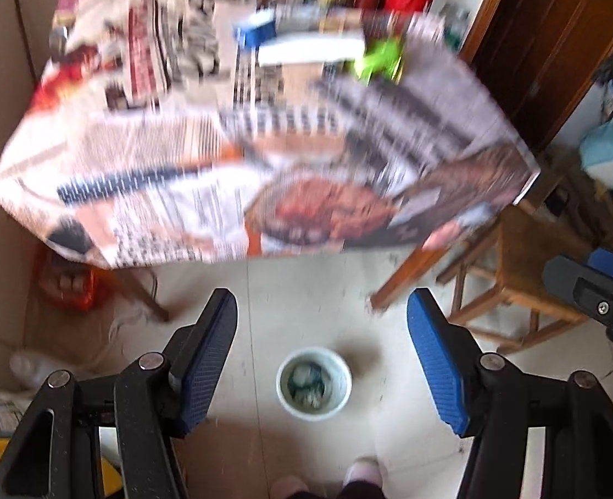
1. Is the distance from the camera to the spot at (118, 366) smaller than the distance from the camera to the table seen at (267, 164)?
no
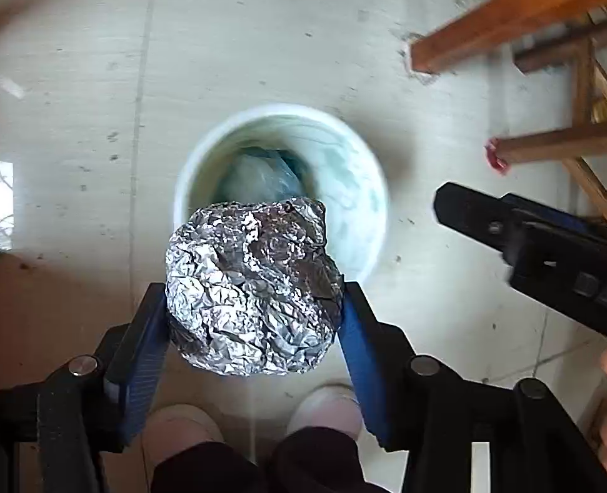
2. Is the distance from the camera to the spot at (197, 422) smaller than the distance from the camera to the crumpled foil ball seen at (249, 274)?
no
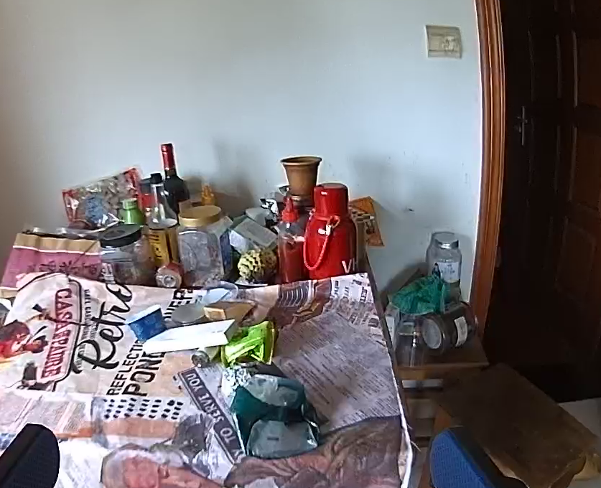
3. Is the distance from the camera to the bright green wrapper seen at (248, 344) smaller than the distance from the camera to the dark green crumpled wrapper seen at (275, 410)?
no
